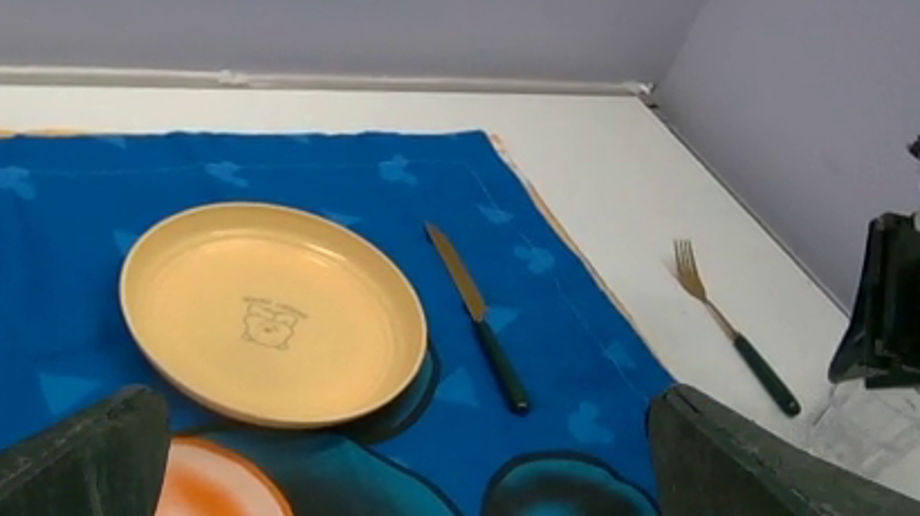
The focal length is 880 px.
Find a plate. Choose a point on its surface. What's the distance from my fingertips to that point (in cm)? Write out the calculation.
Where the fingertips would meet: at (407, 395), depth ≈ 14.9 cm
Plate: at (268, 310), depth ≈ 58.9 cm
Ahead = object depth - fingertip depth = 58.9 - 14.9 = 44.0 cm
Right of the fingertips ≈ -11.0 cm
Down from the fingertips ≈ -0.9 cm
Straight-line distance = √(ahead² + right² + down²) = √(44.0² + (-11.0)² + (-0.9)²) = 45.4 cm
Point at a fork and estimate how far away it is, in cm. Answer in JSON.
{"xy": [687, 270], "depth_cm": 80.8}
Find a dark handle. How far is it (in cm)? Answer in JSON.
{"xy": [752, 355], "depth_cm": 74.1}
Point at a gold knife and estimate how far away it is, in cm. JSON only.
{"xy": [517, 398], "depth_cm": 60.6}
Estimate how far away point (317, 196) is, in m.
0.70
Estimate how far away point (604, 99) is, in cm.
100.5
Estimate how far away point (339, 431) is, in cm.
54.2
